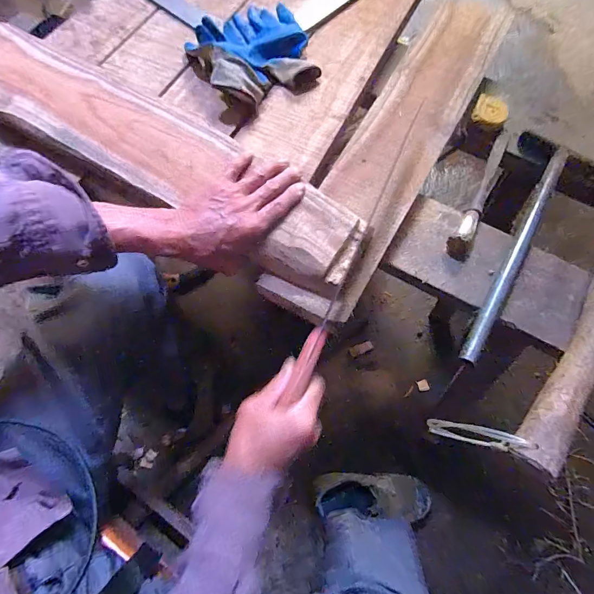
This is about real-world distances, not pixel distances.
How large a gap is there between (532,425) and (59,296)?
1.879 ft

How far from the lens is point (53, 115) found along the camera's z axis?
1.598ft

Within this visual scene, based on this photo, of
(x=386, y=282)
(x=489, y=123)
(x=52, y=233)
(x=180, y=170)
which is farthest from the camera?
(x=386, y=282)

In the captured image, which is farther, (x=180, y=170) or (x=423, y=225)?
(x=423, y=225)

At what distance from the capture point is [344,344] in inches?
37.90

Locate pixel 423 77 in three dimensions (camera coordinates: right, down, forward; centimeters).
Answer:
(20.6, -35.8, 58.2)

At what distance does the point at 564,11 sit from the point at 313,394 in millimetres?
2070

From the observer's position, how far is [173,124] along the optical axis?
1.600 feet

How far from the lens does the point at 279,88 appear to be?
56.6 centimetres

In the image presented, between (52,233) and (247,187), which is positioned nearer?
(52,233)

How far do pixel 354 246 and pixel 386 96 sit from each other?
29.2cm

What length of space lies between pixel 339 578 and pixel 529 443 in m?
0.29

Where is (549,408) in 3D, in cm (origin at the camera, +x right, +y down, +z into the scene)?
(27.1, 12.0, 38.4)

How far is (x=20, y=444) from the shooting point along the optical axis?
0.41 metres

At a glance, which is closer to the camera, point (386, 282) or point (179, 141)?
point (179, 141)

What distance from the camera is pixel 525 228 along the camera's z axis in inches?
19.38

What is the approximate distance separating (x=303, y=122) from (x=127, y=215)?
0.31 m

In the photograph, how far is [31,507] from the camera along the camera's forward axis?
0.37m

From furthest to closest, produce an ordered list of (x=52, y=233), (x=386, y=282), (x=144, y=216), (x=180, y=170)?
(x=386, y=282)
(x=180, y=170)
(x=144, y=216)
(x=52, y=233)

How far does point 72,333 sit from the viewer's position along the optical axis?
0.47m

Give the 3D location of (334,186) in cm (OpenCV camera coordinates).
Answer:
(5.2, -15.3, 49.6)

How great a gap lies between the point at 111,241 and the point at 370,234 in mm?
298

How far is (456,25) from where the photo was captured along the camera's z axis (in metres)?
0.63
